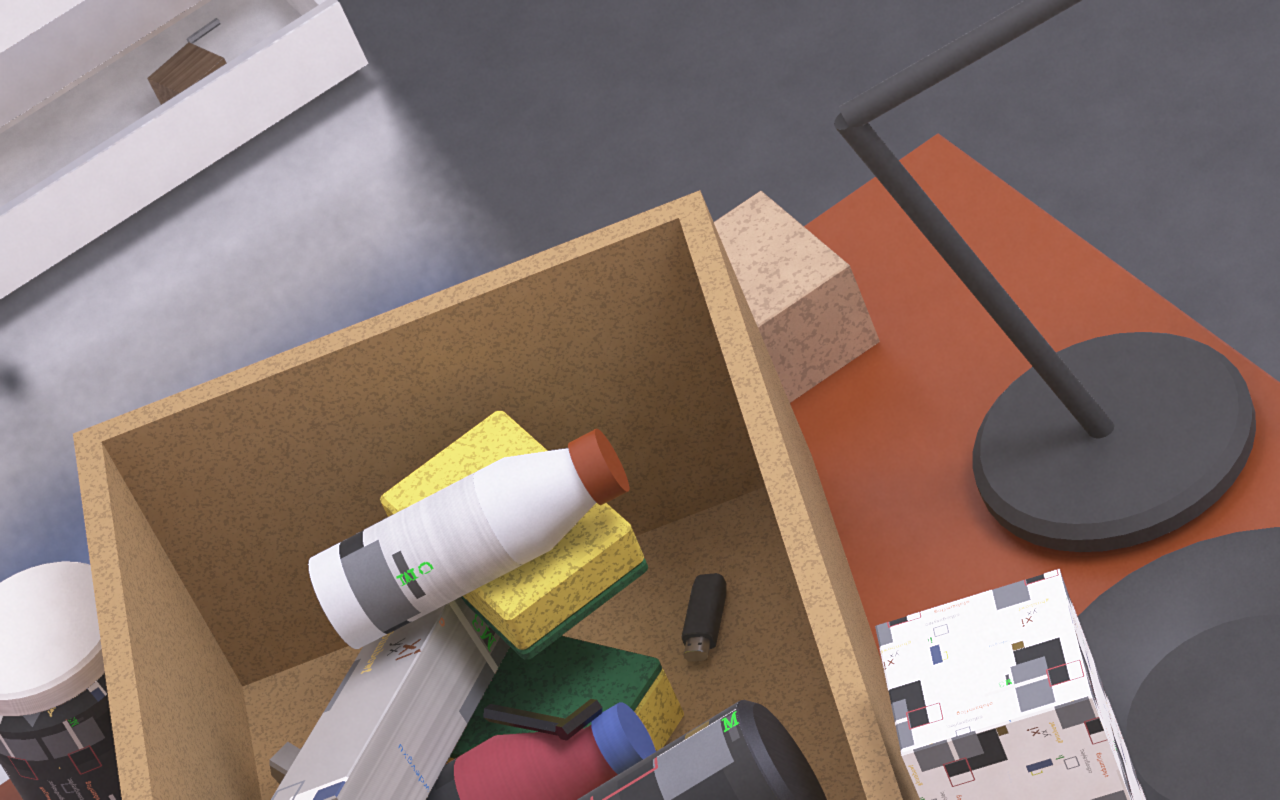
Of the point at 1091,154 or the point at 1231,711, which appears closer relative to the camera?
the point at 1231,711

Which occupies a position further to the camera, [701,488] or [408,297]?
[408,297]

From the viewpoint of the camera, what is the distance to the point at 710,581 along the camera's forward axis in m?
1.95

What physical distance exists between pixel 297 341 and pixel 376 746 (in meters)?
1.62

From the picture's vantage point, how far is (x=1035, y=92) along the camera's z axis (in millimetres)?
3313

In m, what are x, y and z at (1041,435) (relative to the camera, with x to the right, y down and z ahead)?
(0.181, 0.016, 1.945)

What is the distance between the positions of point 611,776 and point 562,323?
0.22 m

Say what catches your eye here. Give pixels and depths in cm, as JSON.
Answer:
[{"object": "bottle", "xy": [462, 537], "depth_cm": 182.0}]

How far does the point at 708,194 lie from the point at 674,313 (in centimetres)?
143.2

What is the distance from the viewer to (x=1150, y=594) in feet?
6.11

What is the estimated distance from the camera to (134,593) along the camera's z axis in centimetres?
185.7

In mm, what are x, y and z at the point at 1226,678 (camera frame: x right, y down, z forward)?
(248, 118, 1825)

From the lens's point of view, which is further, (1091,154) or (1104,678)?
(1091,154)

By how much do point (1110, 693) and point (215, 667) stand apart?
418mm

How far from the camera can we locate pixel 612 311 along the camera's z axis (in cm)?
191.9

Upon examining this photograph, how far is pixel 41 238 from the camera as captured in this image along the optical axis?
3521 millimetres

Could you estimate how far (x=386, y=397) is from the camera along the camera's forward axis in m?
1.93

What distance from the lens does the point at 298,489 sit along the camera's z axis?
1.95m
